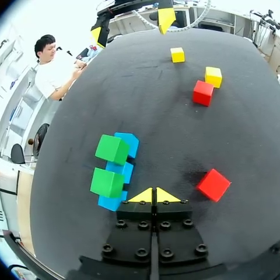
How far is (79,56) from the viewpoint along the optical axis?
1.476 m

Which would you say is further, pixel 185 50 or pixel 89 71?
pixel 89 71

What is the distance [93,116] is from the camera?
0.267m

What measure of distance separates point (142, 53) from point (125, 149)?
0.334 meters

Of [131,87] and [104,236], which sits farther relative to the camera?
[131,87]

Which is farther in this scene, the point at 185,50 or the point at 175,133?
the point at 185,50

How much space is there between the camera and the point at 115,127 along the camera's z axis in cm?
23.3

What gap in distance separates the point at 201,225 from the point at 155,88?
0.261m

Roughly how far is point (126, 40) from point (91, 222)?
659 millimetres

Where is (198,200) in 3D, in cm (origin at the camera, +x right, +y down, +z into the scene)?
(7.9, 8.4, 14.1)

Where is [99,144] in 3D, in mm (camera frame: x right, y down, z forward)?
(-52, 5, 153)

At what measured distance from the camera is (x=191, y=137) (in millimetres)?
179

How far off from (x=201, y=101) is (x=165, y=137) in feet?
0.297

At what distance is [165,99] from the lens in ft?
0.727

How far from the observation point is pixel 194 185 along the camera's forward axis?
0.151 metres

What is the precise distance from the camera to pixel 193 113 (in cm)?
19.2

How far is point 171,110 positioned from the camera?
0.682 ft
